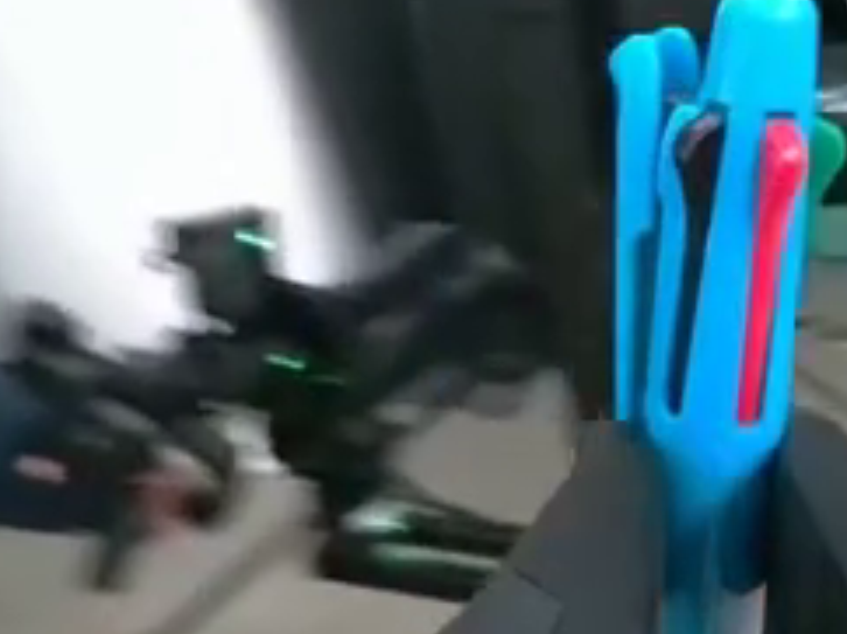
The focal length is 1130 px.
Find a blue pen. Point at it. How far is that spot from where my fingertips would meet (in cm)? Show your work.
Where the fingertips would meet: at (701, 460), depth ≈ 10.9 cm
Blue pen: at (729, 148), depth ≈ 8.8 cm
Ahead = object depth - fingertip depth = 8.8 - 10.9 = -2.1 cm
Right of the fingertips ≈ 0.0 cm
Down from the fingertips ≈ -2.8 cm
Straight-line distance = √(ahead² + right² + down²) = √((-2.1)² + 0.0² + (-2.8)²) = 3.5 cm
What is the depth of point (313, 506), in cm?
83.1
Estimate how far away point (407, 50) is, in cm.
296.9
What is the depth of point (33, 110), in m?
2.955
